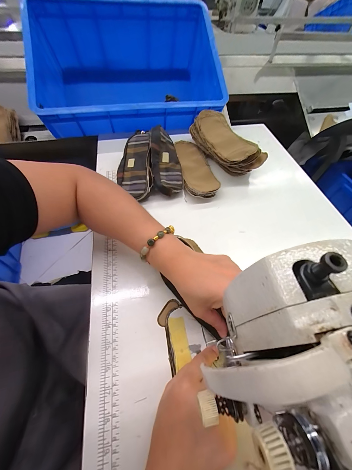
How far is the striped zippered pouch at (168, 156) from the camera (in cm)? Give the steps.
Endpoints: (158, 125), (170, 196)
Actual size ≈ 17.0 cm
Size in the image = √((170 - 158)² + (196 - 125)²) = 72 px
Focal length ≈ 190 px
Depth = focal length · actual size / size in the image = 190 · 17.0 / 72 = 44.9 cm
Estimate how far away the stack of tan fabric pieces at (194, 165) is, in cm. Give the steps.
Endpoints: (177, 141), (210, 197)
Actual size ≈ 16.0 cm
Size in the image = √((210 - 177)² + (197 - 141)²) = 65 px
Depth = focal length · actual size / size in the image = 190 · 16.0 / 65 = 46.8 cm
